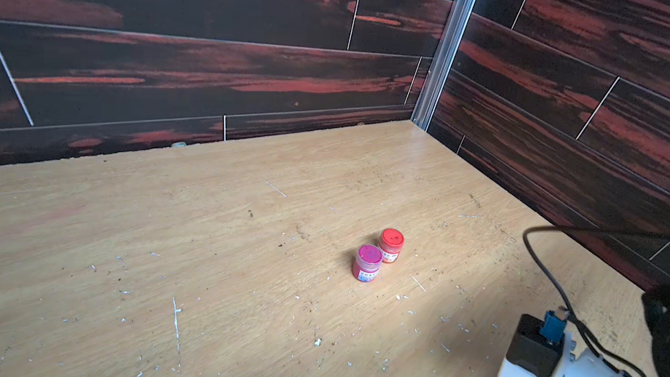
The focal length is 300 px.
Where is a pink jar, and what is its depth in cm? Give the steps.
Pixel: (367, 262)
Endpoints: (361, 281), (373, 245)
Size in pixels = sqrt((373 - 361)^2 + (281 - 245)^2) = 38 px
True size ≈ 4.5 cm
Distance from the camera = focal length * true size / size in pixels = 300 * 4.5 / 38 = 35.5 cm
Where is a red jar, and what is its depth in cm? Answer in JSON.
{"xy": [391, 245], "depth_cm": 40.2}
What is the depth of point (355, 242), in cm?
43.3
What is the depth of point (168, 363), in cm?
26.3
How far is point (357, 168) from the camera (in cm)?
57.3
